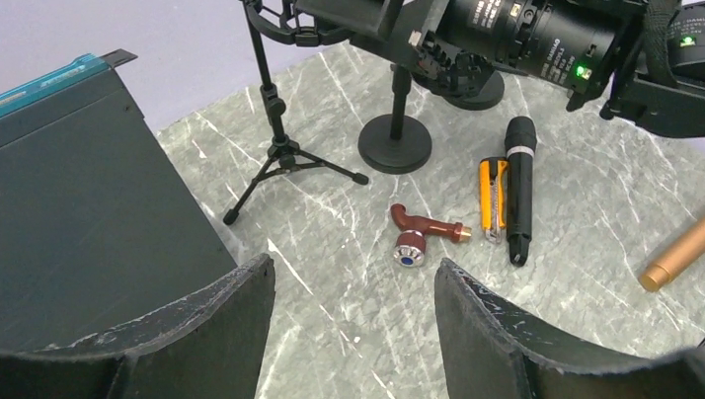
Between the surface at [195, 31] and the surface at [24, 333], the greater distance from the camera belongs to the surface at [195, 31].
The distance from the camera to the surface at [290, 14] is 33.7 cm.
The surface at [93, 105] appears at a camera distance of 30.4 cm.
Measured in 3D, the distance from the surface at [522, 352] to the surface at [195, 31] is 66.0 cm.
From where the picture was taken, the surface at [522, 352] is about 6.7 cm away.
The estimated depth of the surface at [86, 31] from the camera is 53.7 cm.
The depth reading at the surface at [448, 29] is 29.2 cm.
